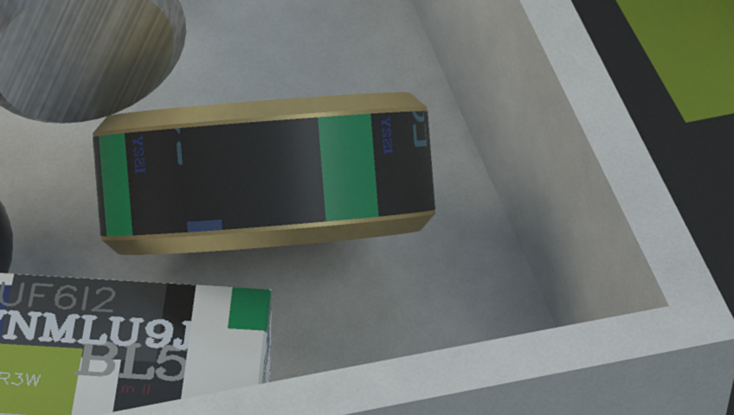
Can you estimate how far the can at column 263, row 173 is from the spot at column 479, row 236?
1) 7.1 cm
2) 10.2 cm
2)
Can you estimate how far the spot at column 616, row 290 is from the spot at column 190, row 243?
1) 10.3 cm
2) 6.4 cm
1)
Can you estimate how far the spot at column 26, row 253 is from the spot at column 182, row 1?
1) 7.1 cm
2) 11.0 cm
2)
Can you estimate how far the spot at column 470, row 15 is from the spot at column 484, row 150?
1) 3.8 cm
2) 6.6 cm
1)
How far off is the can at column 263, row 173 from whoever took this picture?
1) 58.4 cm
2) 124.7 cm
1)
